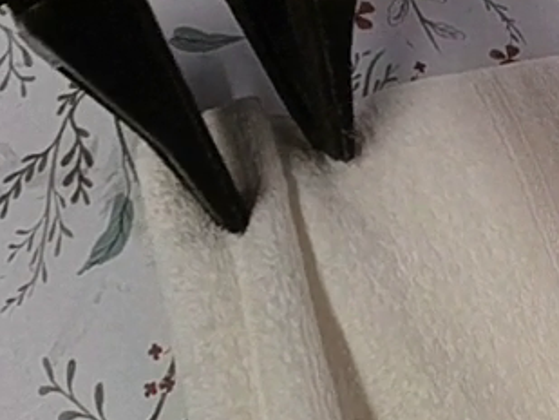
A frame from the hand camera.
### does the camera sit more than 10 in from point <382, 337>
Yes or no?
No

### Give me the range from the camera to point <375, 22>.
8.1 in

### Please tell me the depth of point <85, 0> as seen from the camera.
4.3 in

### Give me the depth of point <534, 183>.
6.4 in

